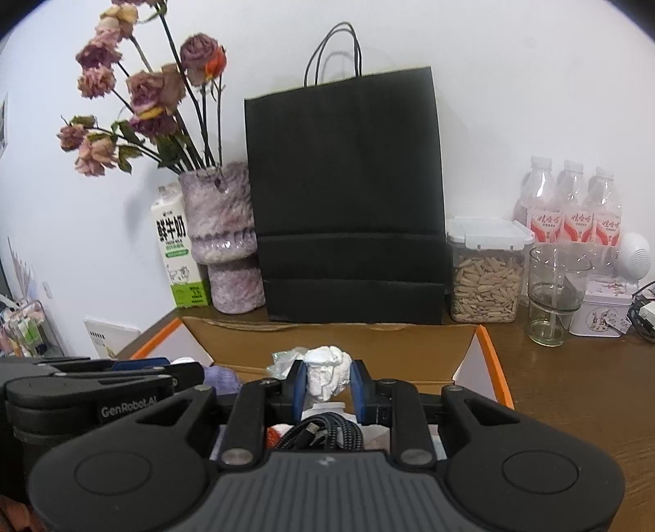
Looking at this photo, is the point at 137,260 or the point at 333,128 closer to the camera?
the point at 333,128

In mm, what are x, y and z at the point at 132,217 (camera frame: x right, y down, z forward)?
(-493, -197, 637)

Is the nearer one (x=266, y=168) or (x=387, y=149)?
(x=387, y=149)

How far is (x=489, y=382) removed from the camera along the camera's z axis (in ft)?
0.659

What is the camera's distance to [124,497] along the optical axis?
1.38 inches

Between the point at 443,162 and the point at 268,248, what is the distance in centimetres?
29.1

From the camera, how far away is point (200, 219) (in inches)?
16.50

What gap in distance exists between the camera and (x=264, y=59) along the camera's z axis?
0.395m

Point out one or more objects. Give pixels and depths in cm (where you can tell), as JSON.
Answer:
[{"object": "coiled black cable", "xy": [324, 436]}, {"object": "crumpled white tissue", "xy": [330, 368], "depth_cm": 14.3}, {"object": "small tin", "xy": [601, 311]}]

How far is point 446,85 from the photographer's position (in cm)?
34.6

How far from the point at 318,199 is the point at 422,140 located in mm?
150

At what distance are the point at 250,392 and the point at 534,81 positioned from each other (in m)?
0.527

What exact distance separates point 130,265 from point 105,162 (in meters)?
0.441

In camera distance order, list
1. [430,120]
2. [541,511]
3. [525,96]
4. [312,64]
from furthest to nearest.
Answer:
[312,64], [525,96], [430,120], [541,511]

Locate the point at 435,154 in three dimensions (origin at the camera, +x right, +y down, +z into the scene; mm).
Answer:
(118, -157, 296)

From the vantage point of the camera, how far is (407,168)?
319mm

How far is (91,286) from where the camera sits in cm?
83.5

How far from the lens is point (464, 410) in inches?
2.89
